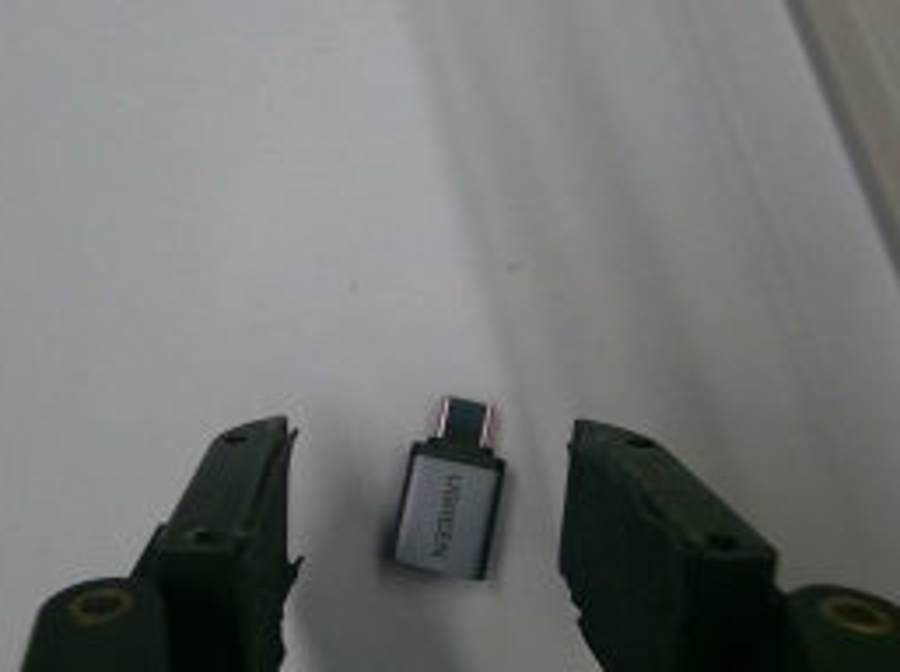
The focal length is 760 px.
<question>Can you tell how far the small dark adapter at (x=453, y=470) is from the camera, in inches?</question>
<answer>4.4 in</answer>
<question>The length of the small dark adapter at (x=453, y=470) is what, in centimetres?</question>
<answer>2.6 cm</answer>
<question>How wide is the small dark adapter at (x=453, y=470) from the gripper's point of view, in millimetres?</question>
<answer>13 mm</answer>
